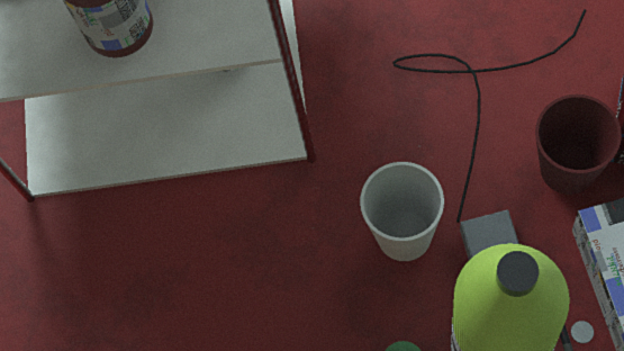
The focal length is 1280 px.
**Question:** Between the bottle located at (506, 323) and the surface at (277, 90), which is nearer the lens?
**Answer:** the bottle located at (506, 323)

**Question:** Is the separation between the surface at (495, 185) and the camera under 3 m? Return a boolean.
**Answer:** true

**Question:** does the surface at (59, 90) sit further than 0.55 m away from the lens
Return a boolean.
**Answer:** true

**Question:** Depth to the surface at (417, 349), please. Measure in m.
**Answer:** 1.18 m

**Question:** what is distance of the surface at (582, 99) to the camera
Measure in m.
**Answer:** 1.19 m

